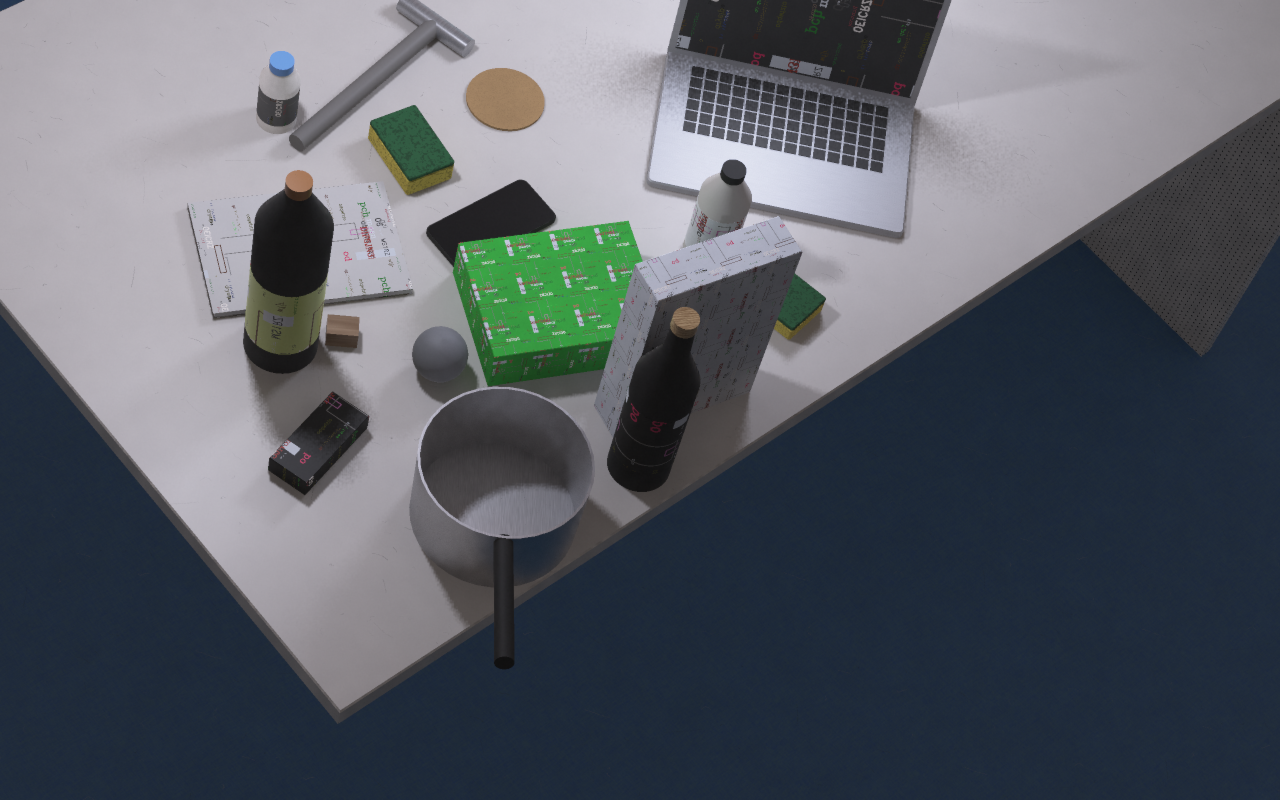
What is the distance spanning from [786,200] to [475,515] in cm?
62.9

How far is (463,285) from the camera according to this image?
3271mm

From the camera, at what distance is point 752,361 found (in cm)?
322.6

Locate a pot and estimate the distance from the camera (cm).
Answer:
(500, 493), 314.7 cm

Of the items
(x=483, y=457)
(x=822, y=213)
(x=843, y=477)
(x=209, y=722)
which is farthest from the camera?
(x=843, y=477)

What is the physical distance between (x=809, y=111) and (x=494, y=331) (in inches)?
23.48

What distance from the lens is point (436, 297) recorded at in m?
3.289

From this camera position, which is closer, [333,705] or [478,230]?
[333,705]

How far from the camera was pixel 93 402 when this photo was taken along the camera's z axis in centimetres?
312.4

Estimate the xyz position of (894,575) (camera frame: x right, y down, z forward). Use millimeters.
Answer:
(389, 269, 4167)

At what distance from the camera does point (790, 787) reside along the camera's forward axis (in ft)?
12.912

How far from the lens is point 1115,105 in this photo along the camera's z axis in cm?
365.9

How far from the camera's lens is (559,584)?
4.055 m

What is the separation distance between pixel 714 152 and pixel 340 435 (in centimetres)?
66.5

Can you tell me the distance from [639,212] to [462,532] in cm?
59.9

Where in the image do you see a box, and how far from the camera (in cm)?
(545, 299), 323.9 cm

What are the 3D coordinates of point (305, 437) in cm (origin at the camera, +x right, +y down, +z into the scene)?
(-38.3, 4.3, 311.5)

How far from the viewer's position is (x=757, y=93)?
3.542 metres

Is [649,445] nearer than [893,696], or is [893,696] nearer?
[649,445]
